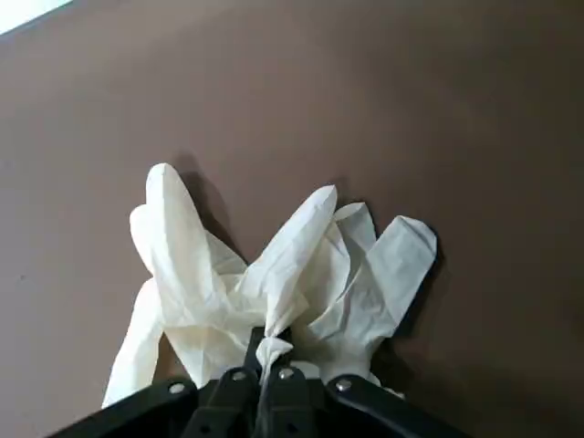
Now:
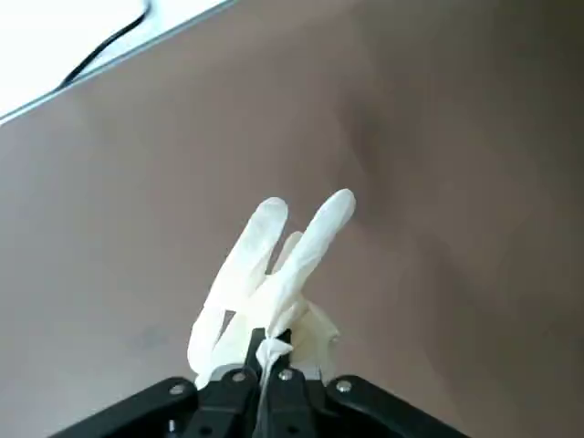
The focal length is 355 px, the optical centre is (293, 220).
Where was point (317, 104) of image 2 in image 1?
[81, 210]
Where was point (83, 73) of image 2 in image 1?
out of view
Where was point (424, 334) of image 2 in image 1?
out of view
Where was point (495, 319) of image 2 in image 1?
out of view
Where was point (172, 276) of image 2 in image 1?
out of view
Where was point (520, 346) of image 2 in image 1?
out of view
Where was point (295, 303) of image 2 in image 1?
moved
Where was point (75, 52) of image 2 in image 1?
out of view
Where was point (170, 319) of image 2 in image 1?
out of view
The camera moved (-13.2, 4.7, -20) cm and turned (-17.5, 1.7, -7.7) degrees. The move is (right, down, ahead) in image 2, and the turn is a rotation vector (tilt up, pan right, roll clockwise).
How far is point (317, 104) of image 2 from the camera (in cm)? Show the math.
Match in image 1: (81, 210)
Lens distortion: small
With the camera's turn undone = (81, 210) rotated by (17.5, -1.7, 7.7) degrees = (62, 63)
Parallax in x = 62 - 317 = -255 px
Pixels from centre = 62 - 293 = -231 px
Depth = (focal length * move right - pixels from centre * move ahead) / parallax = (355 * (-13.2) - (-231) * (-20)) / (-255) = (-4686 - 4620) / (-255) = -9306 / (-255) = 36.5 cm
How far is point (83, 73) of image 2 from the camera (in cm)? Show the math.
Match in image 1: out of view, so can't triangulate
Depth by eye: about 35.6 cm
